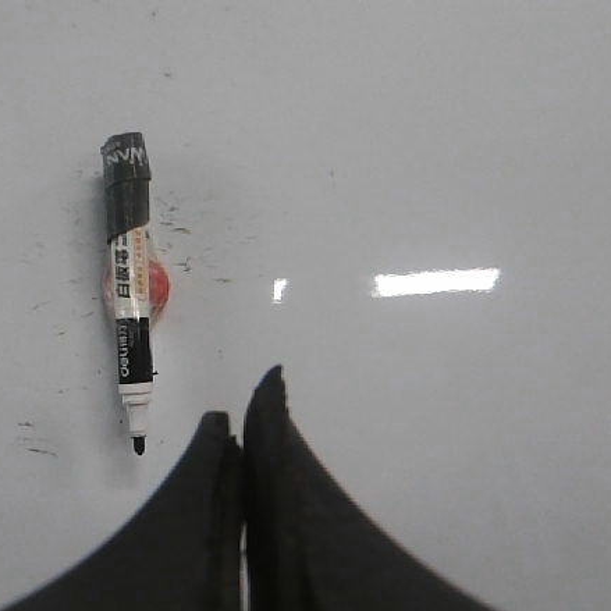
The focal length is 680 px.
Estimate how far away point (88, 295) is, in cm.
31.7
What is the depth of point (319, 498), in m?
0.090
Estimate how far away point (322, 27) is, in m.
0.333
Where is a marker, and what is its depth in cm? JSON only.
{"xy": [125, 163], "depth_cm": 29.3}
